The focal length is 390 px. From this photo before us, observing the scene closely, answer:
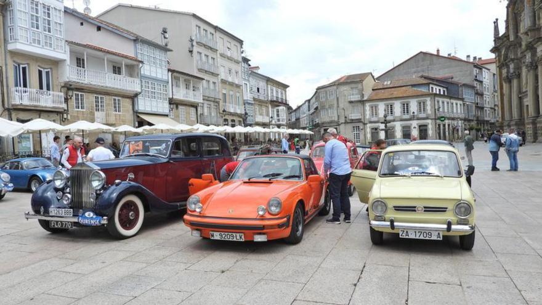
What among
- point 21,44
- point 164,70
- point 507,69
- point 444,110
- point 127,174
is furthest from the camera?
point 444,110

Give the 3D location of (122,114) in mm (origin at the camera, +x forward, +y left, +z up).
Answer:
(30125, 11492, 2903)

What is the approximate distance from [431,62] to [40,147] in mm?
73135

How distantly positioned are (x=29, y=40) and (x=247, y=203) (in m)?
23.0

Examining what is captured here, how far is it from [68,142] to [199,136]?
6040 mm

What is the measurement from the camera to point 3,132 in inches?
569

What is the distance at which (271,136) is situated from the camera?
6238 centimetres

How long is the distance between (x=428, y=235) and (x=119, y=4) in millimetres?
44084

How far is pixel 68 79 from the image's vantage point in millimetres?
25094

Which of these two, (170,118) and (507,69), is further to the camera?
(507,69)

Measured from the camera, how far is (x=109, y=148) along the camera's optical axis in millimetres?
24266

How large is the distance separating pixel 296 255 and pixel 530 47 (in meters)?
47.0

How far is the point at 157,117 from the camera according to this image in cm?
3425

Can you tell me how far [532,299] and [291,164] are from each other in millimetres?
4279

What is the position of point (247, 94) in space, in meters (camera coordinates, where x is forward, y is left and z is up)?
(55.78, 3.30, 8.28)

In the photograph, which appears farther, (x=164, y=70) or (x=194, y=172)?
(x=164, y=70)

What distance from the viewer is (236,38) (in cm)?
5144

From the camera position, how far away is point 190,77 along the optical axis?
130 ft

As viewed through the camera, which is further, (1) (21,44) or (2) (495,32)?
(2) (495,32)

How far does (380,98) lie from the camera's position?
66.3 metres

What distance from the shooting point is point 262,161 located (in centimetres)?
752

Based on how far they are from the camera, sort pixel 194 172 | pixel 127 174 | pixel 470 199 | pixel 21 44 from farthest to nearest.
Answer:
pixel 21 44 → pixel 194 172 → pixel 127 174 → pixel 470 199

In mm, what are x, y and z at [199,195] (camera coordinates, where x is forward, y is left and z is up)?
(6406, 1179, -698)
